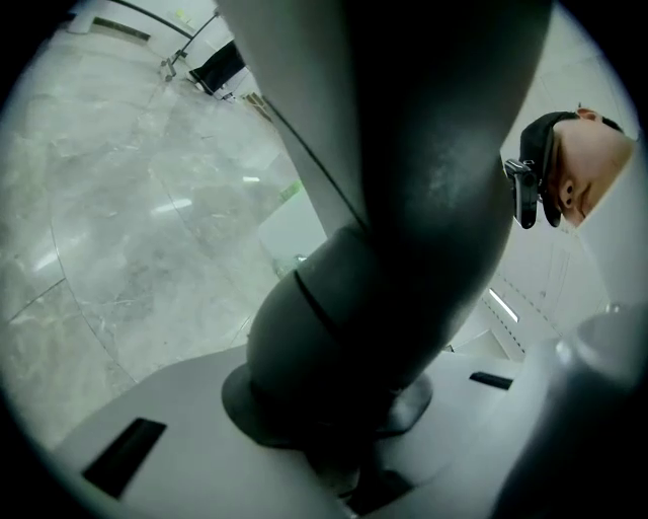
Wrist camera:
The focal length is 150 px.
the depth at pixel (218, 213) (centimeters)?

60.1 cm

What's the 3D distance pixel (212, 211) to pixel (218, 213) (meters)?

0.031 m

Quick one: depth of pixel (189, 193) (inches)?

19.5 in

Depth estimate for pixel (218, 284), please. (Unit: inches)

18.3 in

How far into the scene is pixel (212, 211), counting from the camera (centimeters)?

57.4 cm

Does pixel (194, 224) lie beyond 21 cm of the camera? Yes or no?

Yes

